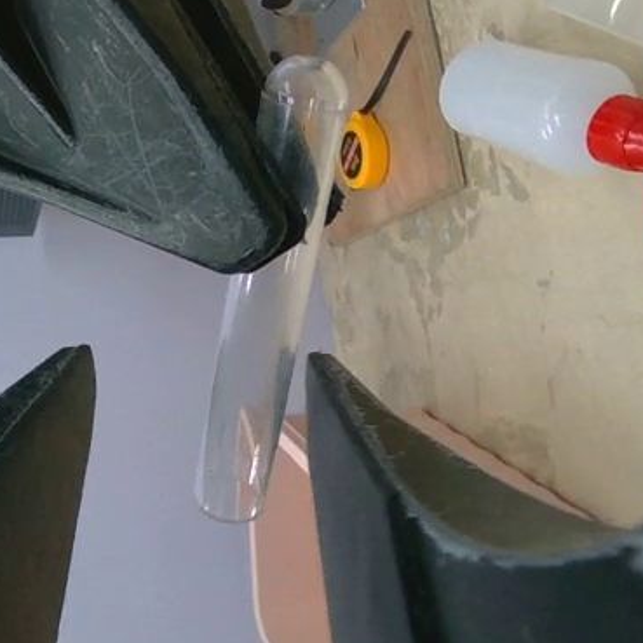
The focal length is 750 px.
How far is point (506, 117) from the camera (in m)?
0.406
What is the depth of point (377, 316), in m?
0.678
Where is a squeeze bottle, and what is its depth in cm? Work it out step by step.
Position in the image: (548, 103)
Edge pixels: (549, 166), (604, 63)
Size in pixels = √((604 − 549)² + (166 − 63)²) = 117 px
True size ≈ 5.6 cm
Distance from the camera = focal length × true size / size in pixels = 750 × 5.6 / 117 = 35.9 cm
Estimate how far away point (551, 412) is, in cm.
47.2
